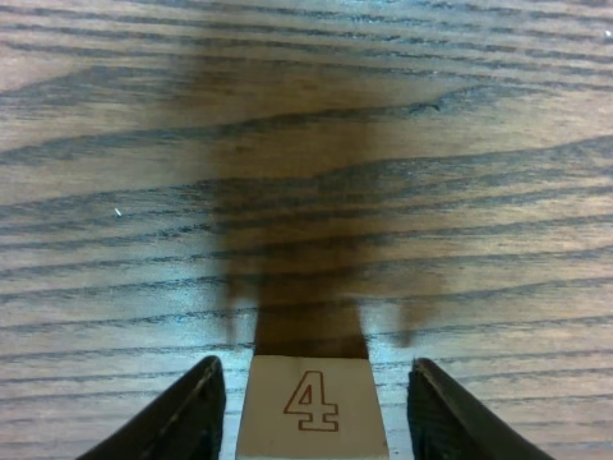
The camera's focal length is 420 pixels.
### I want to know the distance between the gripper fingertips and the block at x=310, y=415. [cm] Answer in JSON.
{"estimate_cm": 0.9}

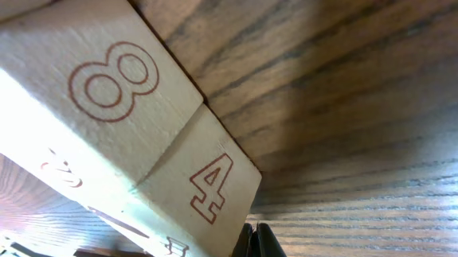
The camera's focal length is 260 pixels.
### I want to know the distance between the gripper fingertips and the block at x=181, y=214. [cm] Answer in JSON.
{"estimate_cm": 4.5}

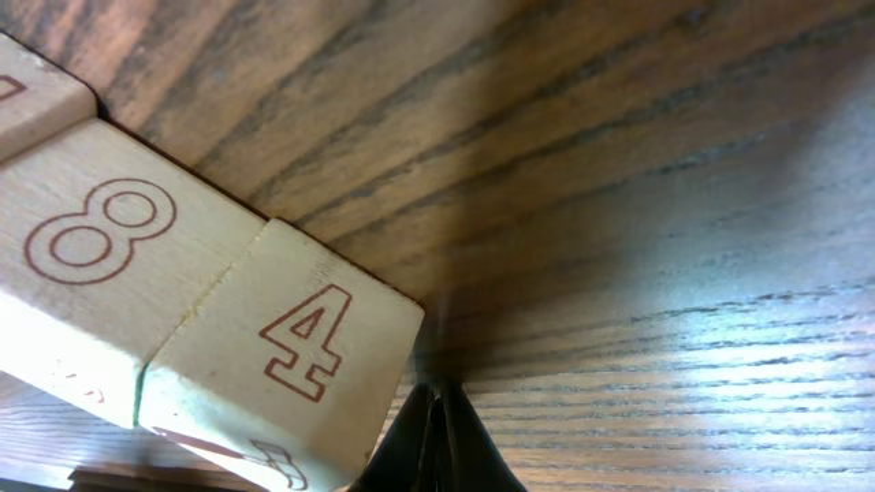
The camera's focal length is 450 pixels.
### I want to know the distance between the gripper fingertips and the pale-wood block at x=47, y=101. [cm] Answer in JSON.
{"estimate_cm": 8.4}

